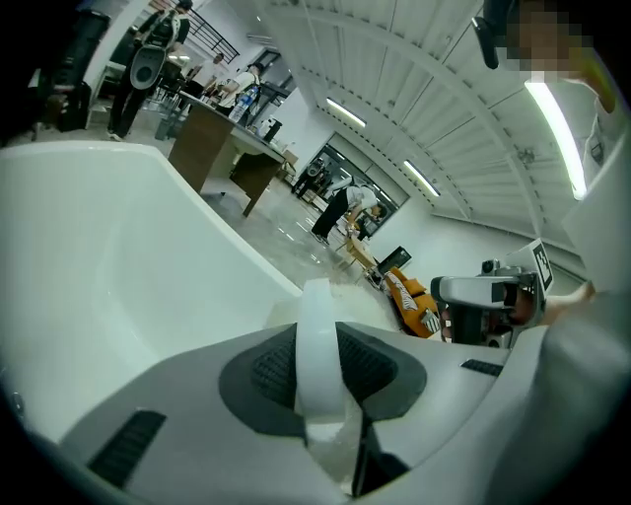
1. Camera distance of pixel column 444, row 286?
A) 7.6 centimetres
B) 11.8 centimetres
B)
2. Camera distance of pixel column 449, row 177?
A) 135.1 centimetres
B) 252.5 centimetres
B)
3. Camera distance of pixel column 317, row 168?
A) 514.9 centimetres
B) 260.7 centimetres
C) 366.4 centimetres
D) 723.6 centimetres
C)
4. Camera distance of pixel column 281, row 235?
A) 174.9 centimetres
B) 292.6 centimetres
A)
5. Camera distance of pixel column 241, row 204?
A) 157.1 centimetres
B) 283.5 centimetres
A)
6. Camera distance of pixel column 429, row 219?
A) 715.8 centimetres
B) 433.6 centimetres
B)
